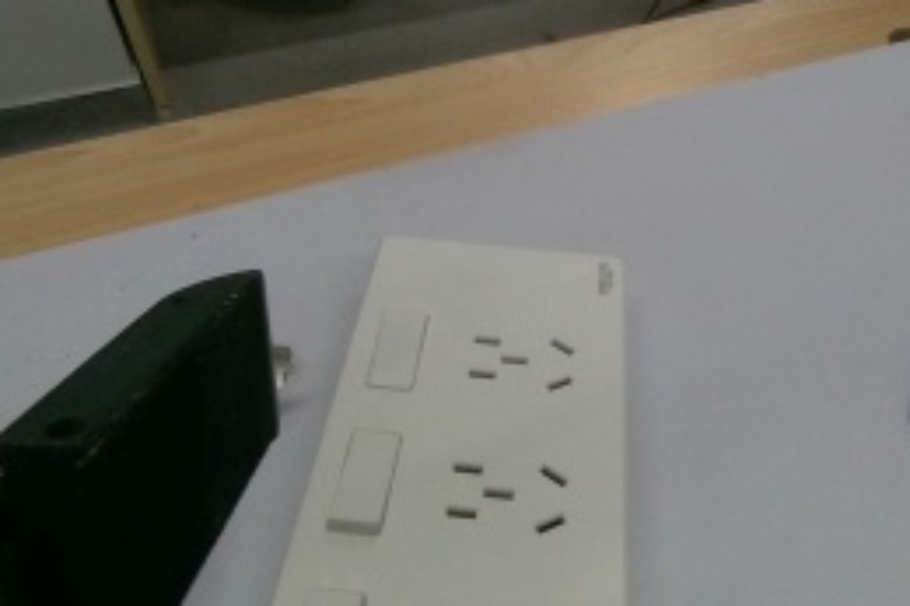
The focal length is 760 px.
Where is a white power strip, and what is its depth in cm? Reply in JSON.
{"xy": [453, 579], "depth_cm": 18.5}
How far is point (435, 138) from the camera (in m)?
0.378
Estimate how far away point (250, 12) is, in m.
1.577
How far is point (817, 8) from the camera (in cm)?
48.4
